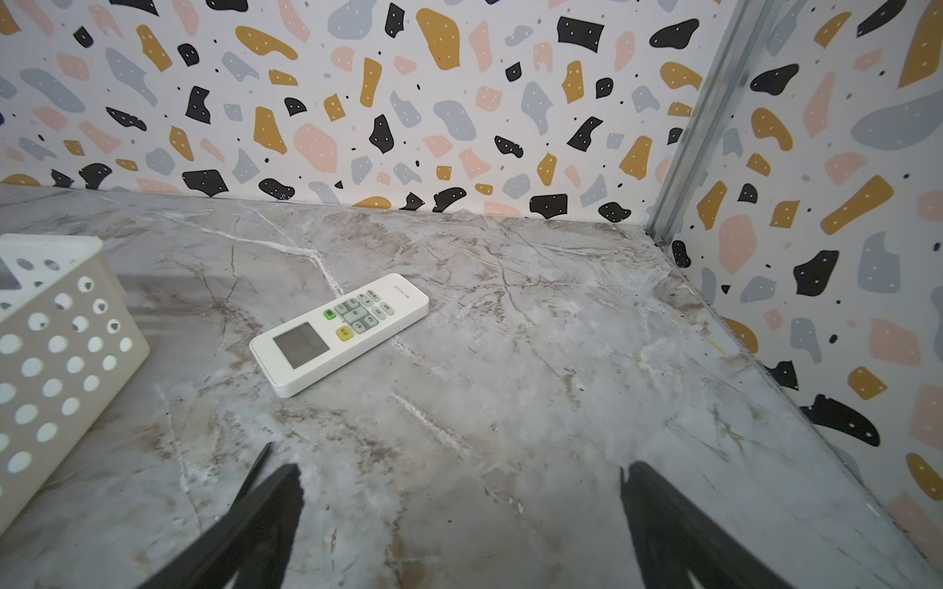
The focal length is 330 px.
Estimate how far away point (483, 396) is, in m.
0.235
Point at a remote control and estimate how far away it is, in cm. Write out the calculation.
Location: (316, 342)
Edges: (263, 372), (411, 284)
Apparent span = sqrt((411 - 263)^2 + (372 - 284)^2) = 172 px
Actual span ≈ 12.8 cm
Distance from the camera = focal length * actual span / apparent span = 330 * 12.8 / 172 = 24.6 cm
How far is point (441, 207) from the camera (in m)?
0.492
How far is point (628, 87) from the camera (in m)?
0.405
